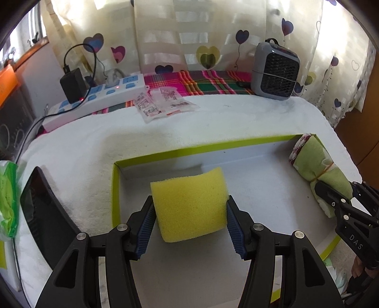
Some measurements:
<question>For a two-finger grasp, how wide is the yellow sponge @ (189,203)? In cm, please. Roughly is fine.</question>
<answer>5 cm</answer>
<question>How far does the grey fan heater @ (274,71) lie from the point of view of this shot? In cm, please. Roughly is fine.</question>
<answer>22 cm</answer>
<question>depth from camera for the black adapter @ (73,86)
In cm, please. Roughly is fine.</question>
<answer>19 cm</answer>
